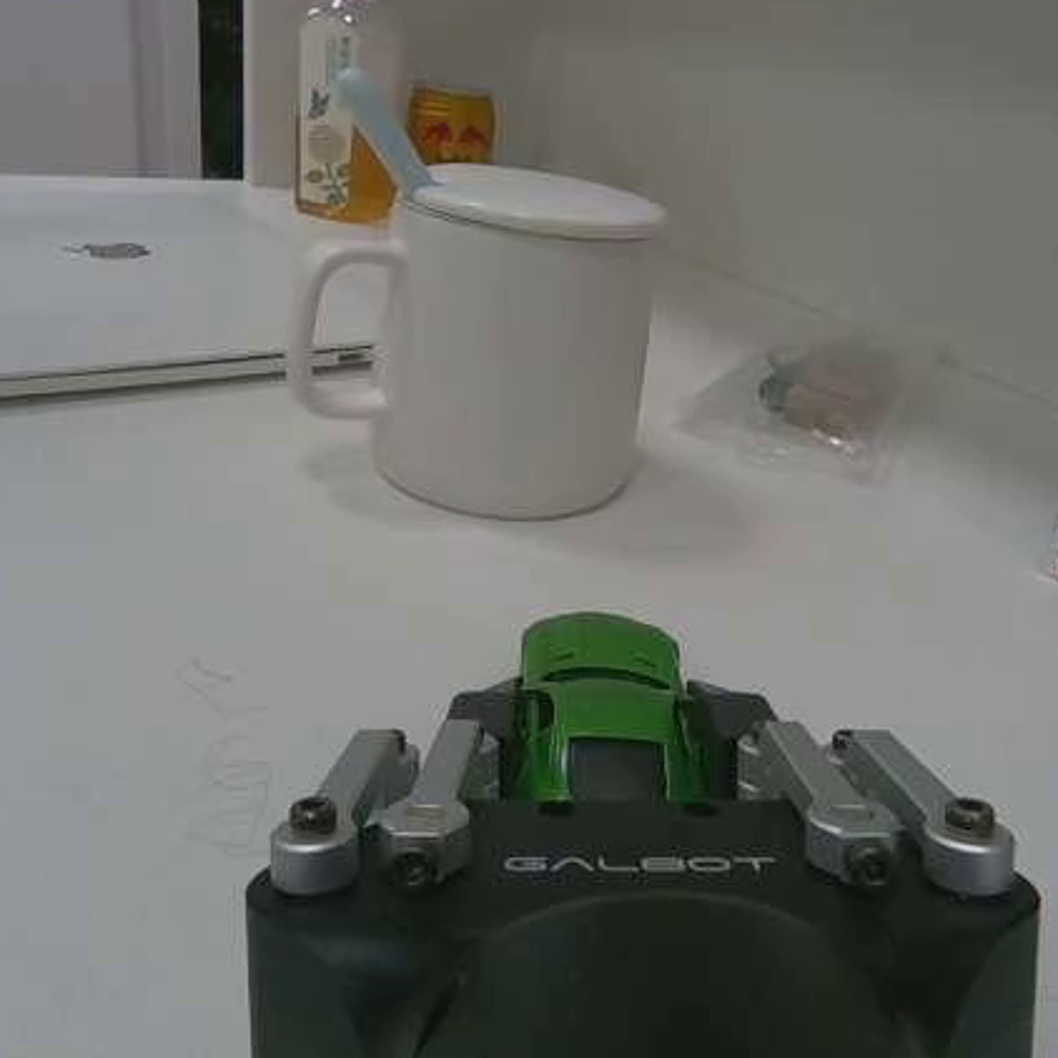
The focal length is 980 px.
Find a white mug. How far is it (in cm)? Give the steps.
Pixel: (512, 339)
Endpoints: (294, 319), (642, 358)
Apparent size = sqrt((642 - 294)**2 + (358 - 319)**2) = 350 px
Physical size ~ 10.8 cm
Distance from the camera = focal length * physical size / apparent size = 980 * 10.8 / 350 = 30.2 cm
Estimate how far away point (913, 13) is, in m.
0.536
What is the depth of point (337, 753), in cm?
20.8
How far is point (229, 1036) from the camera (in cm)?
15.0
